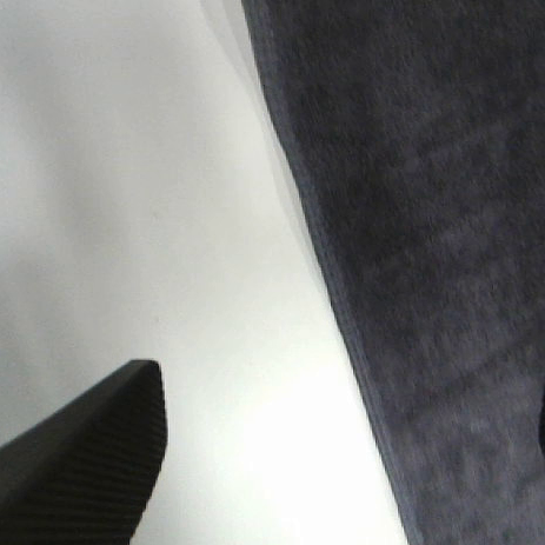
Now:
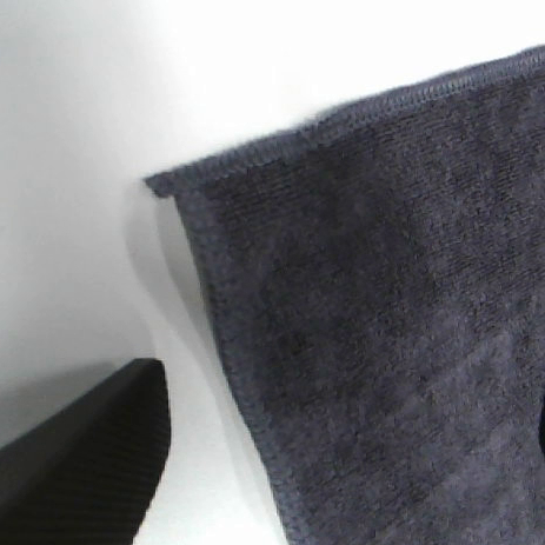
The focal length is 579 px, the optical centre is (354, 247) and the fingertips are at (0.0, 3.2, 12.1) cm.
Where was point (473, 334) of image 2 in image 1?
[470, 120]
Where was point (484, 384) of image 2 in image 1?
[479, 165]
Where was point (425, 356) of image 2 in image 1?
[427, 129]
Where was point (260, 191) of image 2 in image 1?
out of view
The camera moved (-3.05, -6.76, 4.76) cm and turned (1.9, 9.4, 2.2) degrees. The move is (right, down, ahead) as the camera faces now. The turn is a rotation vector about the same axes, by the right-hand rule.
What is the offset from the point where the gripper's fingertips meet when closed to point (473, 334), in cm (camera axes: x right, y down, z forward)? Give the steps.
Match in image 1: (470, 120)
Lens distortion: small
Without the rotation = (470, 120) rotated by (-1.9, -9.4, -2.2) degrees = (369, 140)
Shift in y = 140 - 334 = -194 px
Pixels from centre = 140 - 247 = -107 px
Depth = (focal length · move down - pixels from centre · move ahead) / shift = (579 · (-6.76) - (-107) · 4.76) / (-194) = (-3914.04 - (-509.32)) / (-194) = -3404.72 / (-194) = 17.6 cm
Right of the camera = (x - centre x) · depth / focal length = (473 - 354) · 17.6 / 579 = 3.6 cm
Down from the camera = (y - centre y) · depth / focal length = (334 - 247) · 17.6 / 579 = 2.6 cm
From the fingertips = (right, down, depth) - fingertips = (3.6, 2.6, 17.6) - (0.0, 3.2, 12.1) = (3.6, -0.6, 5.5) cm
Would the fingertips close on that exact spot? no
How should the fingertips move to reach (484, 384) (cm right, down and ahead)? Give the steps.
Match in image 1: (479, 165)
Lens distortion: small
Without the rotation = (479, 165) rotated by (-1.9, -9.4, -2.2) degrees = (379, 183)
Shift in y = 183 - 384 = -201 px
Pixels from centre = 183 - 247 = -64 px
Depth = (focal length · move down - pixels from centre · move ahead) / shift = (579 · (-6.76) - (-64) · 4.76) / (-201) = (-3914.04 - (-304.64)) / (-201) = -3609.4 / (-201) = 18.0 cm
Right of the camera = (x - centre x) · depth / focal length = (484 - 354) · 18.0 / 579 = 4.0 cm
Down from the camera = (y - centre y) · depth / focal length = (384 - 247) · 18.0 / 579 = 4.3 cm
From the fingertips = (right, down, depth) - fingertips = (4.0, 4.3, 18.0) - (0.0, 3.2, 12.1) = (4.0, 1.1, 5.9) cm
Would the fingertips close on that exact spot? no
